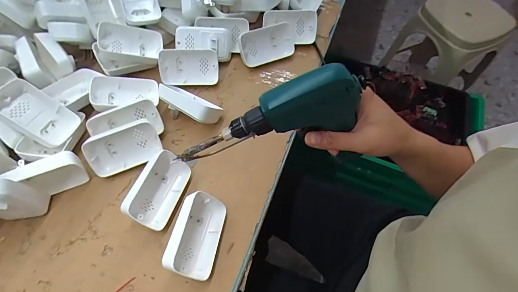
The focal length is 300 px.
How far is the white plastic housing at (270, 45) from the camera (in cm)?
52.4
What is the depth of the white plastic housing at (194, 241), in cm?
36.8
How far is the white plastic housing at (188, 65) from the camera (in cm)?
49.9
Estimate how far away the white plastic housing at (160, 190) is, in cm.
39.5
